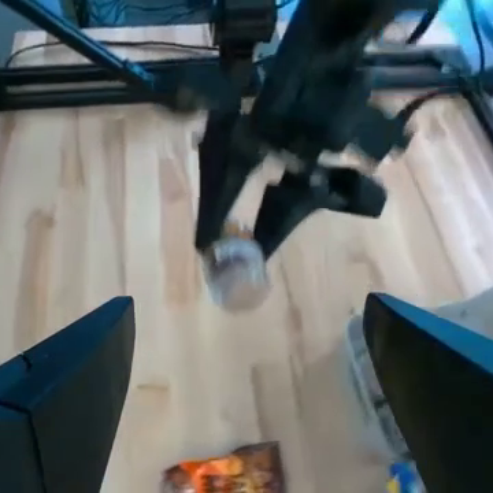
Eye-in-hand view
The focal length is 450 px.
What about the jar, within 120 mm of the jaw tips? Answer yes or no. No.
